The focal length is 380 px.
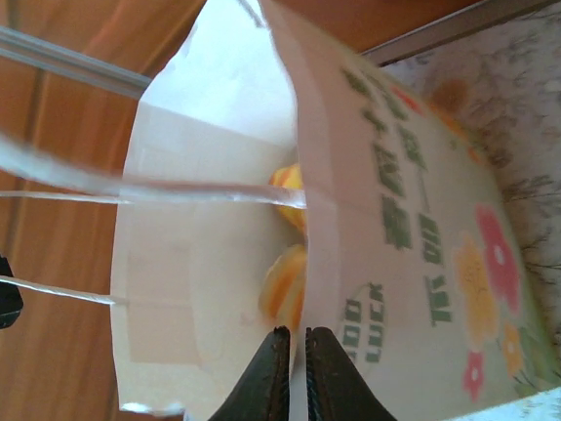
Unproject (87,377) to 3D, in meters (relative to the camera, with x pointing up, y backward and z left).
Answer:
(-0.313, -0.710, 0.363)

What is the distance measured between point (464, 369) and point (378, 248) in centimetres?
8.0

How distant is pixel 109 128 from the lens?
2.382ft

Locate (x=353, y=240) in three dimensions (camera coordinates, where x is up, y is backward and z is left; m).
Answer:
(-0.010, -0.124, -0.024)

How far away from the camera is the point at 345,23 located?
461 mm

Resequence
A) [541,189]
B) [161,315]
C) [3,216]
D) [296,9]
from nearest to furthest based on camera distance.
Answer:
[161,315], [541,189], [296,9], [3,216]

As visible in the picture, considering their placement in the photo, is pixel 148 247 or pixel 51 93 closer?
pixel 148 247

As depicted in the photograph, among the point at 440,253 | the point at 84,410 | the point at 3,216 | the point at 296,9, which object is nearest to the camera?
the point at 440,253

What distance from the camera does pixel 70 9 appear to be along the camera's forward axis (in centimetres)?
52.7

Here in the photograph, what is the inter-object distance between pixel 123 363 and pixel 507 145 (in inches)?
13.13

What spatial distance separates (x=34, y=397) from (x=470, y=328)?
2.512ft

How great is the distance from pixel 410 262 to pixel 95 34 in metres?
0.622

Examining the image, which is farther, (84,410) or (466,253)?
(84,410)

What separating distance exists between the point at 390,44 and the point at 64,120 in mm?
566

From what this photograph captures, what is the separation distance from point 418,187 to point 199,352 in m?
0.169

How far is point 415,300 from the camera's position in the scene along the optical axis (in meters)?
0.143

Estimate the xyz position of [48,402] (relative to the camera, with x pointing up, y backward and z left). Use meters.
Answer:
(-0.344, -0.676, 0.415)

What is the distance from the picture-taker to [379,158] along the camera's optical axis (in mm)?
154

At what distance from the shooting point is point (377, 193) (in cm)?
14.4

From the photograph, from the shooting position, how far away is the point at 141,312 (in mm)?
242

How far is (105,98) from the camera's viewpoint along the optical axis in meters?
0.721

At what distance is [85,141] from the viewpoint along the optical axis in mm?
704
